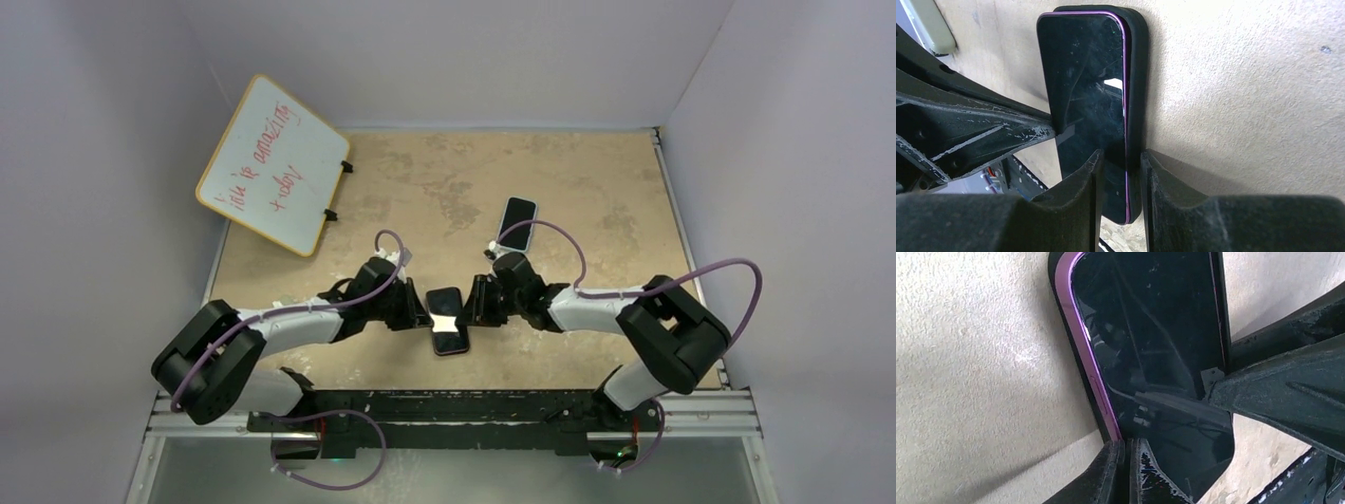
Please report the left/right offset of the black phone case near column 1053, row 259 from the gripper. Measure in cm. 2.3 to the left
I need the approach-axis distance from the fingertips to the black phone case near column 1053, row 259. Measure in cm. 2.9
